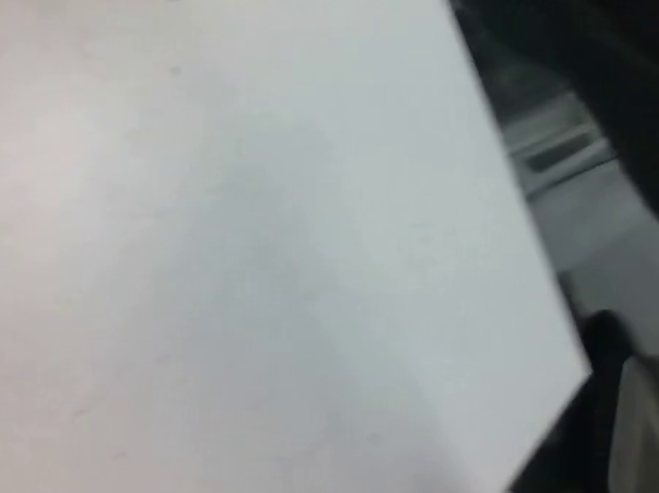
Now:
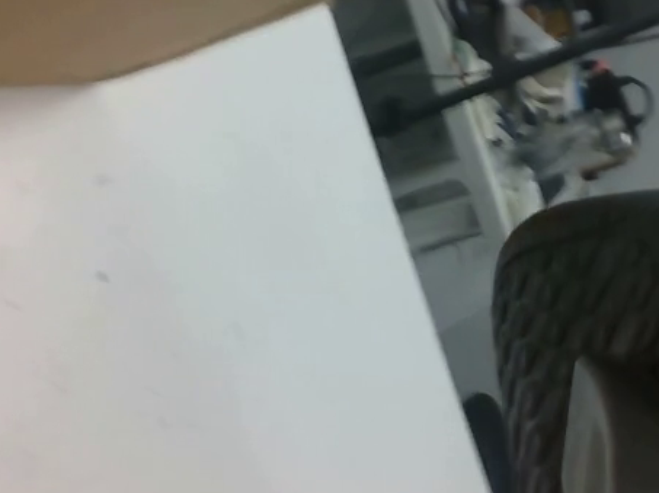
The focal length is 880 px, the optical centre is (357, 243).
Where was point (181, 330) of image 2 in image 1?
[264, 125]
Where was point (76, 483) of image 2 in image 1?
[179, 214]
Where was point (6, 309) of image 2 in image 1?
[108, 77]
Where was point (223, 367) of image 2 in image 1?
[307, 161]
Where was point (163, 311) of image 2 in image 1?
[247, 107]
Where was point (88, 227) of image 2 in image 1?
[173, 31]
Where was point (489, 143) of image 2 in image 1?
hidden
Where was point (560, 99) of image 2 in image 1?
out of view
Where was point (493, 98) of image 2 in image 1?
out of view
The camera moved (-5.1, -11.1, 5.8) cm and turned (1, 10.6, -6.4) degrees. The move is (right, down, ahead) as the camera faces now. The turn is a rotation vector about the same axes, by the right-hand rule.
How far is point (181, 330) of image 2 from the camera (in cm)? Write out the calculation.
In image 1: (264, 125)
Lens distortion: small
Corrected for the turn = (264, 125) rotated by (-1, -10.6, 6.4) degrees = (109, 117)
Disparity in y = 117 - 330 = -213 px
Pixels from centre = 117 - 243 = -126 px
Depth = (focal length · move down - pixels from centre · move ahead) / disparity = (880 · (-11.1) - (-126) · 5.8) / (-213) = (-9768 - (-730.8)) / (-213) = -9037.2 / (-213) = 42.4 cm
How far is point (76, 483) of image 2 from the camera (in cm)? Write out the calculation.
In image 1: (179, 214)
Lens distortion: small
Corrected for the turn = (179, 214) rotated by (-1, -10.6, 6.4) degrees = (5, 198)
Disparity in y = 198 - 483 = -285 px
Pixels from centre = 198 - 243 = -45 px
Depth = (focal length · move down - pixels from centre · move ahead) / disparity = (880 · (-11.1) - (-45) · 5.8) / (-285) = (-9768 - (-261)) / (-285) = -9507 / (-285) = 33.4 cm
